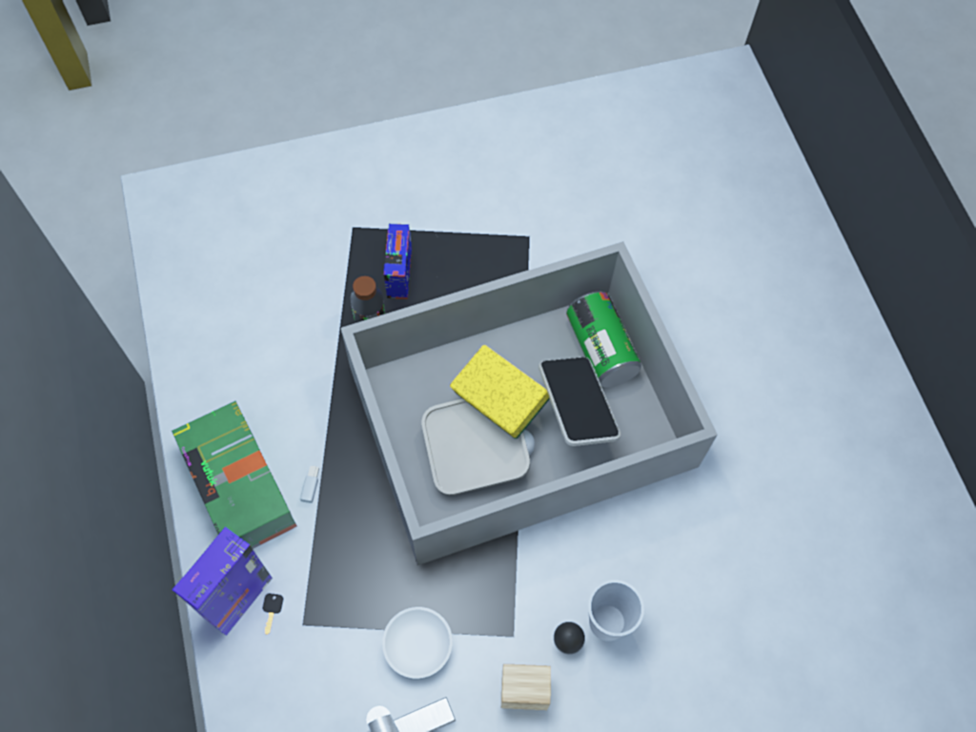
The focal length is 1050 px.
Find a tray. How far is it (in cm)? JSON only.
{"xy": [470, 449], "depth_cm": 138.6}
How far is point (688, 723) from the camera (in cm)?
127.9
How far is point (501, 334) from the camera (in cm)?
149.6
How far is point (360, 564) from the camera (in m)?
1.354
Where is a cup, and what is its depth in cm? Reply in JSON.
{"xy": [615, 610], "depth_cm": 133.2}
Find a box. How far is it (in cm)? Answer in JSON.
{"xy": [224, 581], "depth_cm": 120.0}
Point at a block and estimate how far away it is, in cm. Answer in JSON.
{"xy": [525, 686], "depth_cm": 123.7}
